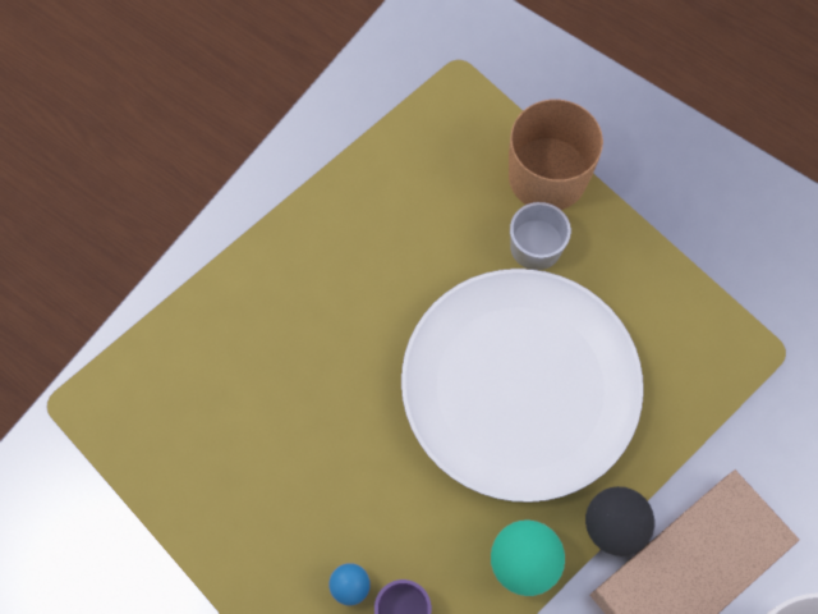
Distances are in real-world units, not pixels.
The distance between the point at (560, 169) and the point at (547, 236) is 5 cm.
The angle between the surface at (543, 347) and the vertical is 90 degrees.
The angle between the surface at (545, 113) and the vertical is 2 degrees.
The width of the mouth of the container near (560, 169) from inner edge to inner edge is 6 cm.
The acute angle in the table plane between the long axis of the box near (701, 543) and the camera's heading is 52 degrees.
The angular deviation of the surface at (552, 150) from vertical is 90 degrees.
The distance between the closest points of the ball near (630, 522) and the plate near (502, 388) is 1 cm.
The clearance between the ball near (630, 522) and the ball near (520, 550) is 2 cm.
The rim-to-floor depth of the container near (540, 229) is 2 cm.
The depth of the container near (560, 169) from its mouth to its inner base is 5 cm.
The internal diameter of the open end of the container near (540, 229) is 4 cm.
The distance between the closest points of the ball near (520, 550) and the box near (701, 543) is 2 cm.
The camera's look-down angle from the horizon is 70 degrees.
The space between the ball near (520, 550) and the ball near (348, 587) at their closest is 8 cm.
